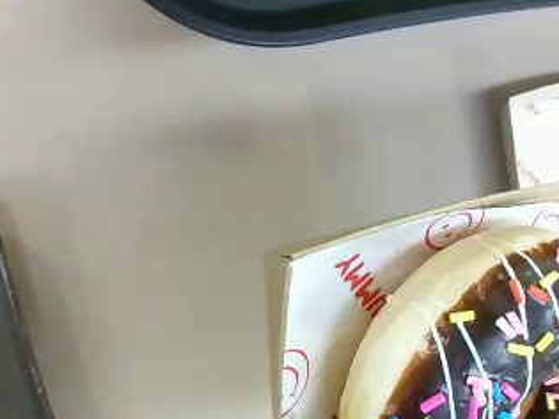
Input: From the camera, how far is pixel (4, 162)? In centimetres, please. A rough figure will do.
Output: Pixel (4, 162) sits about 32 cm away.
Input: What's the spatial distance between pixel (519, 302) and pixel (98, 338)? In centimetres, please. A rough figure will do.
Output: Best guess: 25 cm.
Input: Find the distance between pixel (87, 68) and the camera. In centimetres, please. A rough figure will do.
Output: Depth: 32 cm.
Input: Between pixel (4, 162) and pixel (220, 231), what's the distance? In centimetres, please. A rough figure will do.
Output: I get 12 cm.
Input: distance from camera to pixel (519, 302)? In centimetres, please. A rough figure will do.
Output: It's about 14 cm away.
